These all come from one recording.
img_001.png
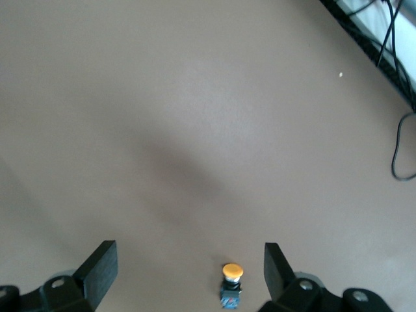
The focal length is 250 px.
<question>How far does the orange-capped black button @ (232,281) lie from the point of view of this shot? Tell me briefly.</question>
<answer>That's 48.0 cm.</answer>
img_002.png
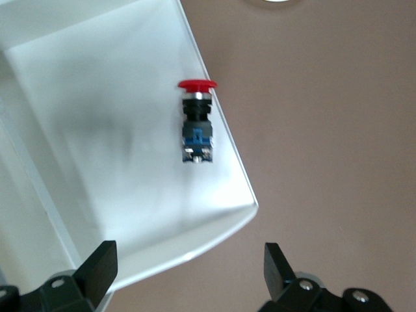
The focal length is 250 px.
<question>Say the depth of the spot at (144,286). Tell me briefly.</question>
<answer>43.1 cm.</answer>
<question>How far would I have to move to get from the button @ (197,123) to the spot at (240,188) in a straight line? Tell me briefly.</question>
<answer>It comes to 8.8 cm.</answer>
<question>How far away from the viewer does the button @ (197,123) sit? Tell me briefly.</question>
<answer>About 24.0 cm.</answer>
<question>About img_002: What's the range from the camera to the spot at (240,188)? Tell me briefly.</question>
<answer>It's roughly 27.5 cm from the lens.</answer>
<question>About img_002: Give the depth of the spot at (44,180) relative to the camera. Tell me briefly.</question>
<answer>Looks like 28.3 cm.</answer>
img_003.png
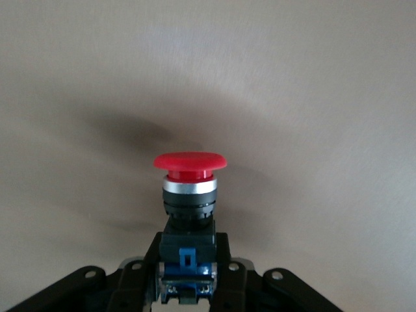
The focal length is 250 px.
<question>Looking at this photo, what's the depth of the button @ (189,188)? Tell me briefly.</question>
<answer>It's 12.6 cm away.</answer>
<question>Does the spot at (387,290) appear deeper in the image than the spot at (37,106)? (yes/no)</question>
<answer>yes</answer>
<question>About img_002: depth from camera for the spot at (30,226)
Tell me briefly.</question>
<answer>The spot at (30,226) sits about 30.1 cm away.</answer>
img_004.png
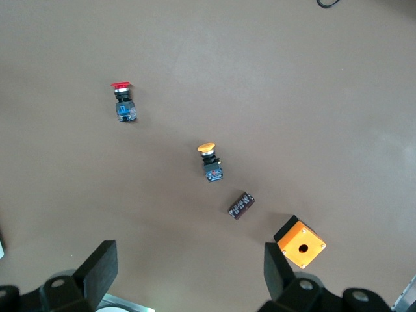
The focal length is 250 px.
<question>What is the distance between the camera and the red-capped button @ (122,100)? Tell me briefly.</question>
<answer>Roughly 50.8 cm from the viewpoint.</answer>
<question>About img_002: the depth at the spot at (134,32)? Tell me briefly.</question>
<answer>Depth: 27.0 cm.</answer>
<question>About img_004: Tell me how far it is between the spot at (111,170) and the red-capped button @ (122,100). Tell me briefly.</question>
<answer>I'd say 16.4 cm.</answer>
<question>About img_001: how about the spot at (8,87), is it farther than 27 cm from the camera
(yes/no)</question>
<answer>yes</answer>
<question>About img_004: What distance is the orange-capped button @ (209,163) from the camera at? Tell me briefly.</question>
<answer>Depth: 54.6 cm.</answer>
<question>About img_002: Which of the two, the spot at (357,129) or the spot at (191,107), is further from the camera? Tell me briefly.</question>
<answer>The spot at (357,129) lies farther out.</answer>
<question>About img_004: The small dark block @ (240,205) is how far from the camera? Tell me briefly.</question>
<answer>The small dark block @ (240,205) sits about 56.7 cm away.</answer>
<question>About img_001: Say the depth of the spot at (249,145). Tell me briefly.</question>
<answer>I'd say 47.7 cm.</answer>
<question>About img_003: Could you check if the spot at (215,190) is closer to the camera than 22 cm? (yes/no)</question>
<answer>yes</answer>
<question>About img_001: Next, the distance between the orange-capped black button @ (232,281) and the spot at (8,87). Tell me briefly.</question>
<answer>roughly 54.6 cm</answer>
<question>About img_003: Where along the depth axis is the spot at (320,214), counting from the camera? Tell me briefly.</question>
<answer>19.2 cm.</answer>
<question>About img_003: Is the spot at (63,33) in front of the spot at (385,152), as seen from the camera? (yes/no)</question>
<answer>yes</answer>
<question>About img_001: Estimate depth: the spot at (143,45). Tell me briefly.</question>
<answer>About 44.7 cm from the camera.</answer>
